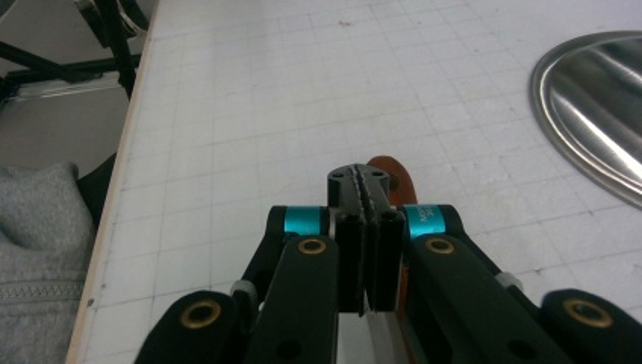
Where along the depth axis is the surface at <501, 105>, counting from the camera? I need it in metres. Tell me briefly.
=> Estimated at 0.18 m.
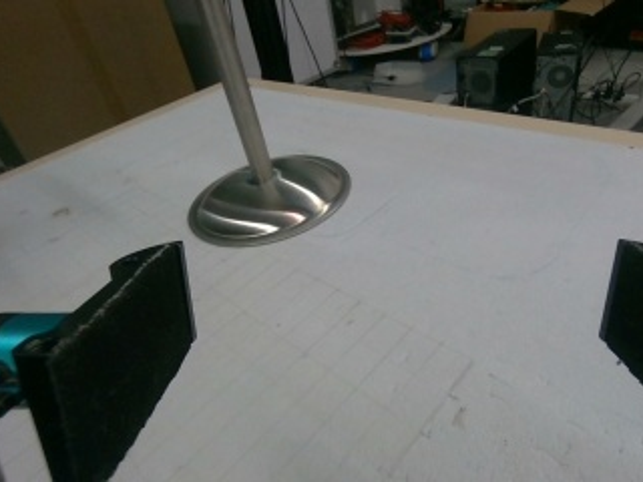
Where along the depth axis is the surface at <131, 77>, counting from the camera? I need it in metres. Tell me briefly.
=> Estimated at 1.84 m.
